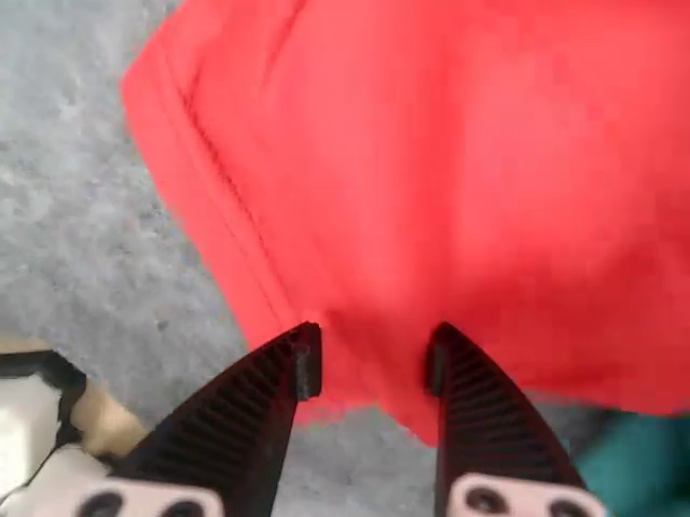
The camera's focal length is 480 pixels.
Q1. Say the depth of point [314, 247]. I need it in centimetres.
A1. About 12 cm.

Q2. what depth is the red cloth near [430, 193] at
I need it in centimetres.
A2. About 11 cm.

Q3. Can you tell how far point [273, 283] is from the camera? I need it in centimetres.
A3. About 13 cm.

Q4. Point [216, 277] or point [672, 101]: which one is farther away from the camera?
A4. Point [216, 277].

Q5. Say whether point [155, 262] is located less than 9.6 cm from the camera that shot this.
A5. No.

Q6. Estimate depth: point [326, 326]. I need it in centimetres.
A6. About 13 cm.

